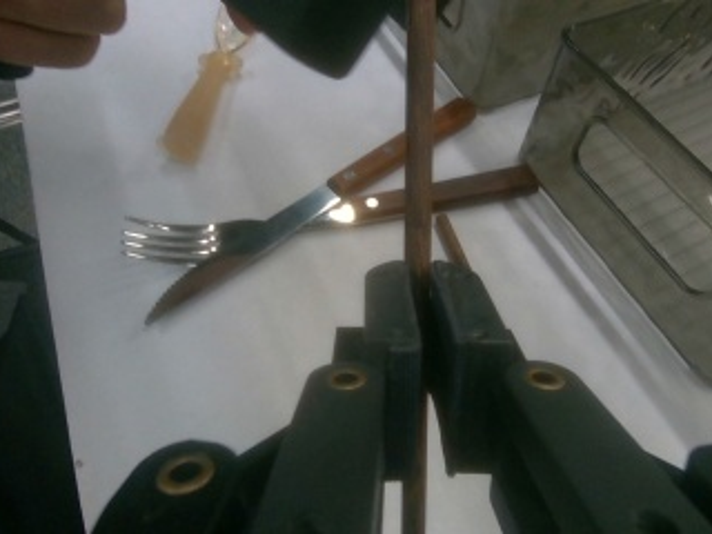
How far is the spot at (x=604, y=154) from where the picture was taken in cm? Round it. Answer: 20cm
What is the distance between the camera and the spot at (x=397, y=428) in cm? Round it. Answer: 7cm
distance camera the spot at (x=452, y=325)
[cm] Round it. Answer: 8cm
depth from camera for the spot at (x=459, y=408)
[cm] Round it. Answer: 7cm
